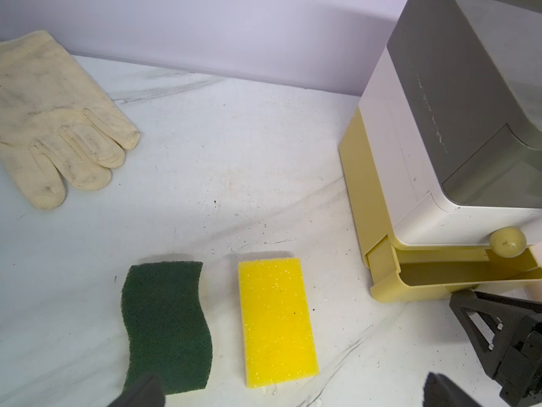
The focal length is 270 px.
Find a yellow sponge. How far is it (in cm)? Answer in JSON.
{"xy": [280, 351], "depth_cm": 25.9}
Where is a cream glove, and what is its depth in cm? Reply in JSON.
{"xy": [27, 99], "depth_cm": 32.1}
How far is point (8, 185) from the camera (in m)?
0.29
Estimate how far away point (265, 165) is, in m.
0.37
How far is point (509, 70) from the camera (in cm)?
19.9
